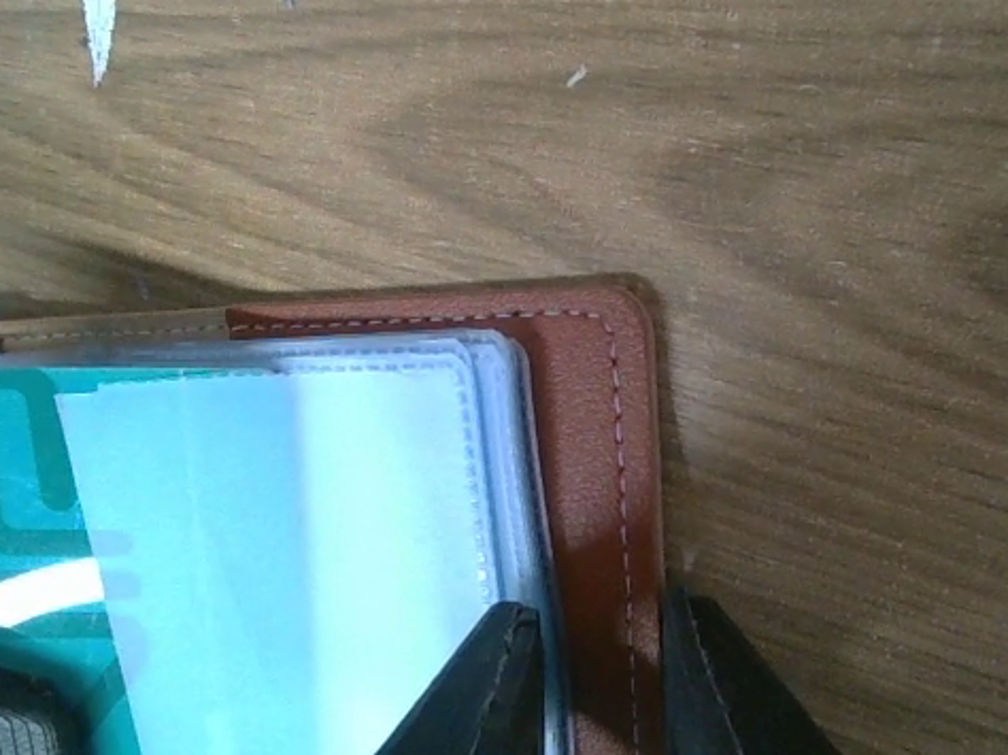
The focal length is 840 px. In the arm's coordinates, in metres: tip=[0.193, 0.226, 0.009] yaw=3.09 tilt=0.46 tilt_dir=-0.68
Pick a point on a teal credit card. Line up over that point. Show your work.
Teal credit card: at (7, 560)
Spot straight below the gripper: (607, 648)
Error right in the image ≈ -0.081 m
Error up in the image ≈ 0.004 m
Image right, in the arm's axes = (cos(yaw), sin(yaw)) = (cos(3.09), sin(3.09)) = (-0.999, 0.052)
Image up, in the arm's axes = (-sin(yaw), cos(yaw)) = (-0.052, -0.999)
Move = error right × image right + error up × image up = -0.081 × (-0.999, 0.052) + 0.004 × (-0.052, -0.999) = (0.081, -0.008) m
New position = tip + move = (0.193, 0.226) + (0.081, -0.008) = (0.274, 0.218) m
Distance to move = √(0.081² + (-0.008)²) = 0.081 m
Lined up before moving (within 0.02 m)? 0.081 ≥ 0.02, so no
